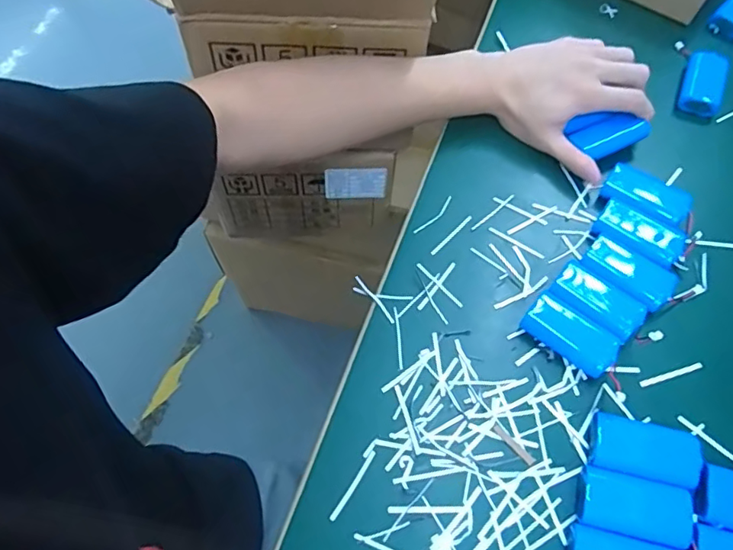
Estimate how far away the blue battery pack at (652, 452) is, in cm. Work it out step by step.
Endpoints: (590, 437), (703, 466)
Real span ≈ 7.9 cm
Span in the image = √((703 − 590)² + (466 − 437)²) = 117 px
Focal length ≈ 550 px
Distance = focal length × real span ÷ span in the image = 550 × 7.9 ÷ 117 = 37.1 cm
